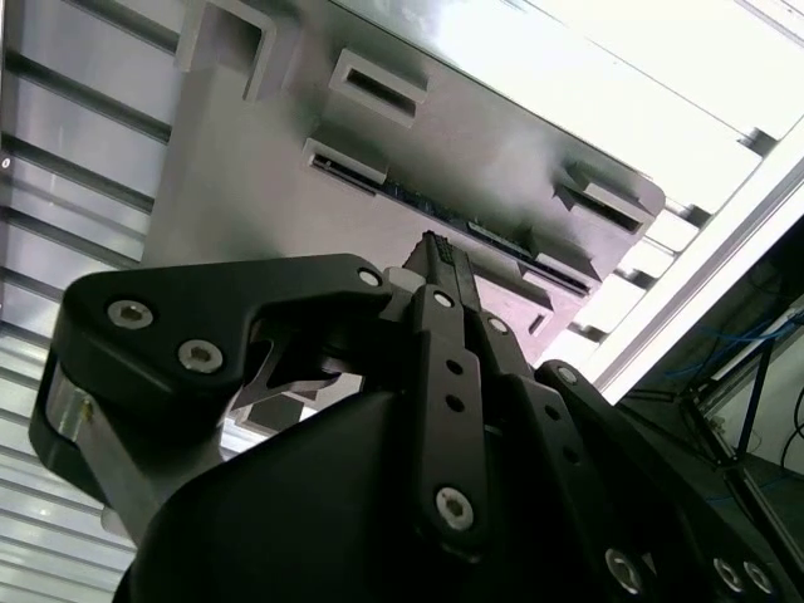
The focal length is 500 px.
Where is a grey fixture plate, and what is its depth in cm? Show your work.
Location: (244, 195)
Opposite edges: (176, 117), (641, 234)
Span in pixels = √((641 - 176)² + (234 - 117)²) = 479 px
True span ≈ 21.0 cm
Depth = focal length · true span / span in pixels = 500 · 21.0 / 479 = 21.9 cm
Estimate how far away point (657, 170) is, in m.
0.225
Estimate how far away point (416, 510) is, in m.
0.062
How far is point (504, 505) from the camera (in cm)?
7.8
